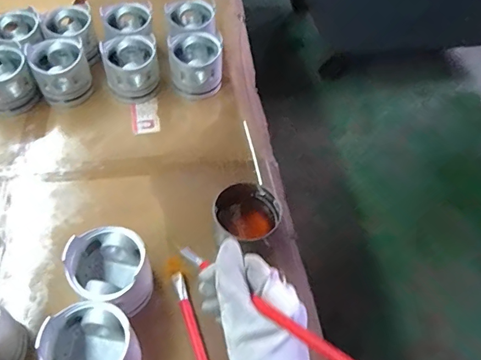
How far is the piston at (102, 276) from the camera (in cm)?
59.8
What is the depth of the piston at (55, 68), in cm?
86.0
